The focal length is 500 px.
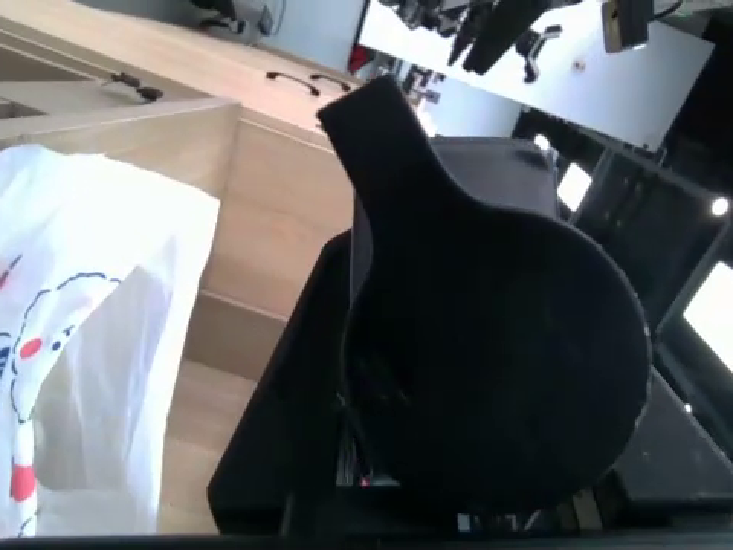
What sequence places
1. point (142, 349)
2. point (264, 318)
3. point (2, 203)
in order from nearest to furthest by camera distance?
point (2, 203) < point (142, 349) < point (264, 318)

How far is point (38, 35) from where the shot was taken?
72.6 centimetres

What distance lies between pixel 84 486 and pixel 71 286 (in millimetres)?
233

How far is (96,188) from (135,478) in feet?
0.873

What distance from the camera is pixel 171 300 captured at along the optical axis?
1.354 ft

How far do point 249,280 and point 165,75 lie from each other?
12.95 inches

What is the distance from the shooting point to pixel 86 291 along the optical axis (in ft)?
1.026

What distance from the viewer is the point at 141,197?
33.9cm

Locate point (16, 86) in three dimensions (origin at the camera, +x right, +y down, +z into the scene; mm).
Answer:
(-316, -170, 463)

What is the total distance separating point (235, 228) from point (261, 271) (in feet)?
0.261

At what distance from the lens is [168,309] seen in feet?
1.358

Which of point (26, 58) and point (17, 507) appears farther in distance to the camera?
point (26, 58)

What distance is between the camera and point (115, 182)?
333 mm

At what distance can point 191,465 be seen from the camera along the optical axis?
2.255 feet

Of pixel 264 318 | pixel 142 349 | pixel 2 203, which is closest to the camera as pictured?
pixel 2 203

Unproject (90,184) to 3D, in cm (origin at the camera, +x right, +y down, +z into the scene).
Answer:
(-17.4, -5.8, 32.4)

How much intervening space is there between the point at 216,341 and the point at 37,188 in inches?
22.59

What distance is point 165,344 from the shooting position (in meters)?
0.424

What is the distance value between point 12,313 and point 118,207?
0.087 metres

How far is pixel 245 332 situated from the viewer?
0.844m

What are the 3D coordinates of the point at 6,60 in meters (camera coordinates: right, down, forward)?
(-0.489, -0.293, 0.700)

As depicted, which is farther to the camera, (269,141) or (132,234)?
(269,141)

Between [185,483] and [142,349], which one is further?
[185,483]
